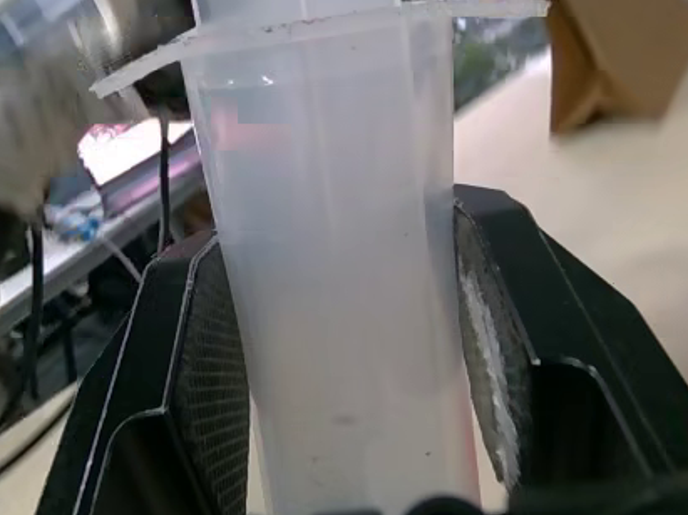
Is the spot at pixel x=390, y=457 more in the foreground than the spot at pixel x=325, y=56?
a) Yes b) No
b)
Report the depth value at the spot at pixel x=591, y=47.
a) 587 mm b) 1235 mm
a)
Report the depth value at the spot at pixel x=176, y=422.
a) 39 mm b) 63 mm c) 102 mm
b)
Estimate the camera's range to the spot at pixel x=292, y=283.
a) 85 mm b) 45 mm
a)
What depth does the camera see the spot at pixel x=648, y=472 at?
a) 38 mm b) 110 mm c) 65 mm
c)
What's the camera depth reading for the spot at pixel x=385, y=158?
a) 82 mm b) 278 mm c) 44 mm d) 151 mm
a)
